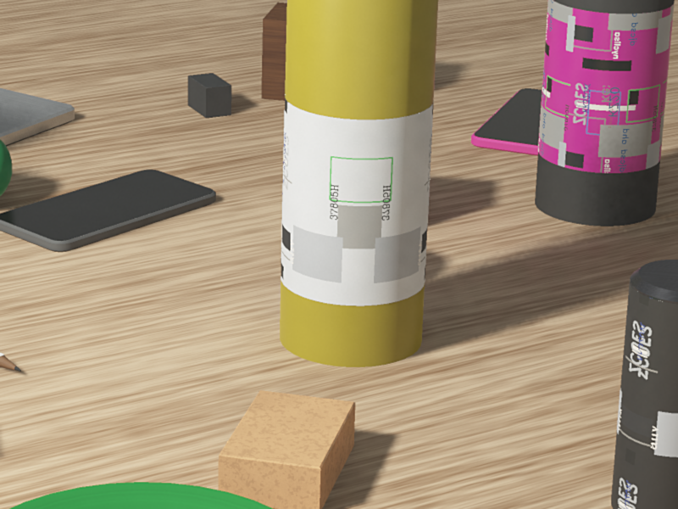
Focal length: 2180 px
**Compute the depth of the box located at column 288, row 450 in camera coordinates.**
1.14 m

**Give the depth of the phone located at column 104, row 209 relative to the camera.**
1.52 m

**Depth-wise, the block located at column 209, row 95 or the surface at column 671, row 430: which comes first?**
The surface at column 671, row 430

